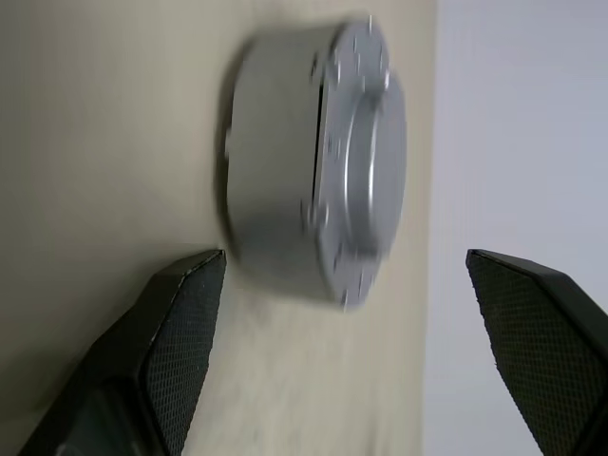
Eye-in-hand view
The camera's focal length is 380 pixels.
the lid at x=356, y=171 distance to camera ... 10.1 cm
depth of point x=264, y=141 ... 9.5 cm
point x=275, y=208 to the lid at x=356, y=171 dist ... 2.5 cm
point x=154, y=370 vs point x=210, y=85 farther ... Point x=210, y=85
